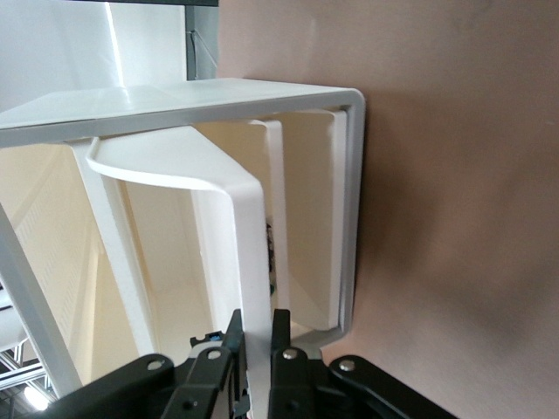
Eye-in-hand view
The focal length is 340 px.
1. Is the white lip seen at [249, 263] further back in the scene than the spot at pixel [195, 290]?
no
